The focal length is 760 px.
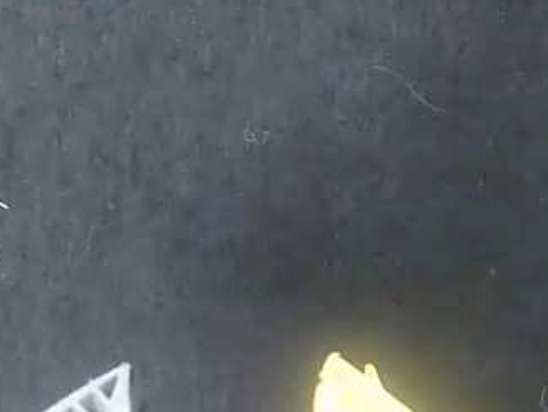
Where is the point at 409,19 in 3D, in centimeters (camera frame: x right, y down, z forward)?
(3.3, -4.5, 19.4)

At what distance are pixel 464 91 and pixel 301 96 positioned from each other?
0.133 ft

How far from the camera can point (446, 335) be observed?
0.189 metres

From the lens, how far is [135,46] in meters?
0.183

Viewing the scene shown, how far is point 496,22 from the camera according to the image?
0.646 feet

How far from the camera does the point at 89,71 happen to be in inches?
7.11

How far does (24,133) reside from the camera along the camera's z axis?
0.177m

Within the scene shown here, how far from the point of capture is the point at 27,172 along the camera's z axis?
177mm

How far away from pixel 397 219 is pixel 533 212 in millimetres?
34

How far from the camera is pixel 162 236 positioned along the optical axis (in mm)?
180

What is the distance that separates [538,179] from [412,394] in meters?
0.062

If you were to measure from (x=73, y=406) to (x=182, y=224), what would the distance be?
0.071m

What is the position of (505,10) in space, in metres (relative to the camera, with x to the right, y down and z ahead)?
(0.056, -0.047, 0.197)

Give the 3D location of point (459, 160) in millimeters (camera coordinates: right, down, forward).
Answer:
(45, -11, 193)

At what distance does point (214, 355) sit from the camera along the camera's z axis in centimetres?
18.0

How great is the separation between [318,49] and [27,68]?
6.9 centimetres

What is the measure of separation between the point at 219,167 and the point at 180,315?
0.037 m

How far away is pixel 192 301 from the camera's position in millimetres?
180
